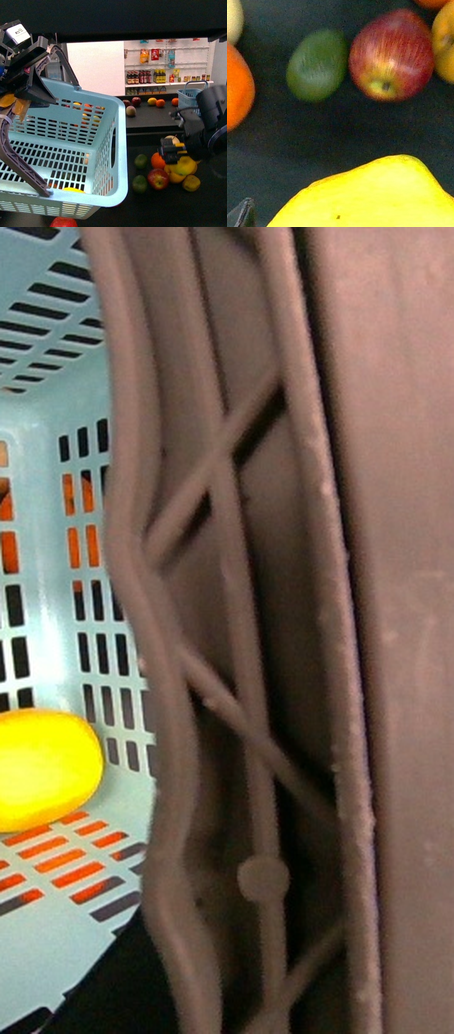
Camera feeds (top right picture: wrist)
[request] Edge to edge, how wide is the red apple @ 393,54 in cm? Format: JSON
[reply] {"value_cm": 7.9}
